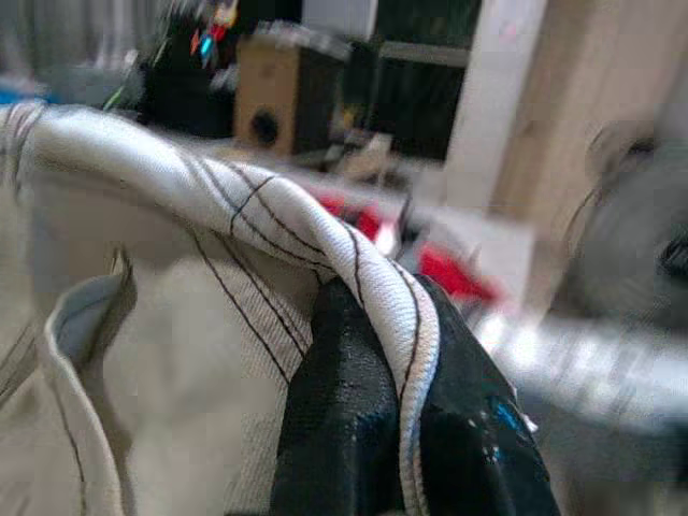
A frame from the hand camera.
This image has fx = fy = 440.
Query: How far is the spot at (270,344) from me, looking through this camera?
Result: 9.0 centimetres
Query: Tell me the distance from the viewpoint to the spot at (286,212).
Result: 8.6 centimetres
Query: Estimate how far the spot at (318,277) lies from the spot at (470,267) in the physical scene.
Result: 57.9 centimetres
